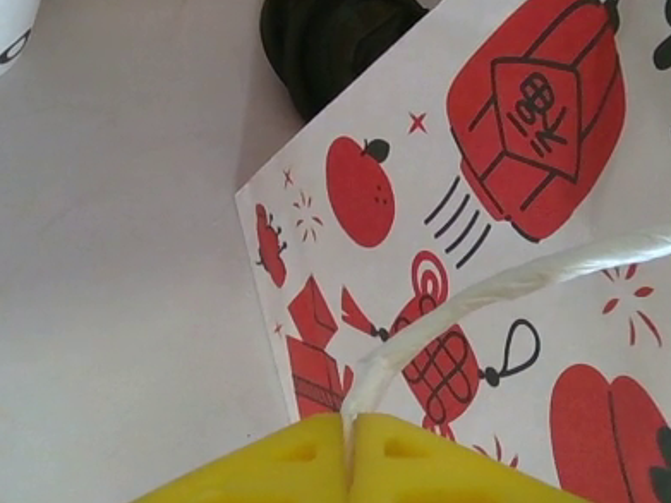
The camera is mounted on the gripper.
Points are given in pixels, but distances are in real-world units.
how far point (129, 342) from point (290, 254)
7.9 centimeters.

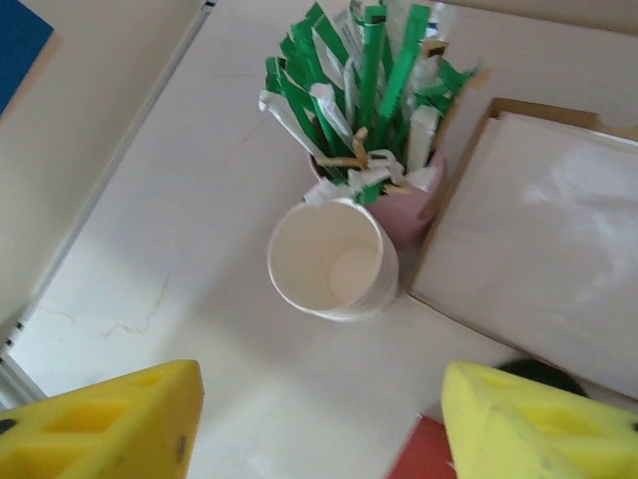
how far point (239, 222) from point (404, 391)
27.9 centimeters.

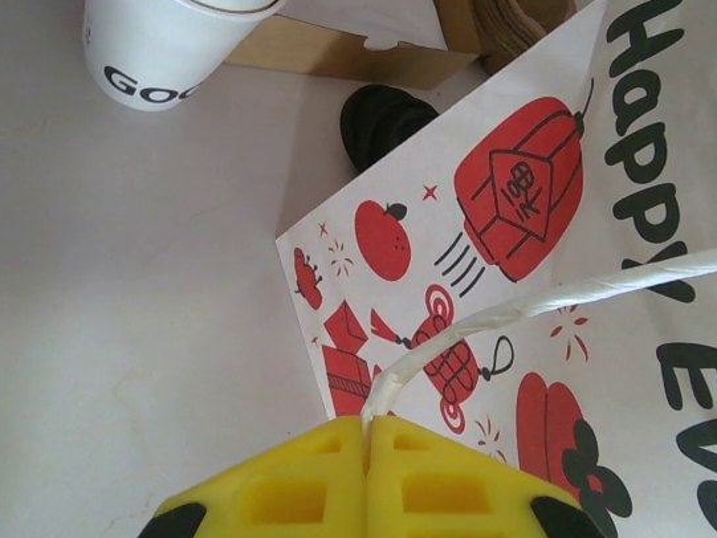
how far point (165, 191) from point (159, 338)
8.2 centimeters.

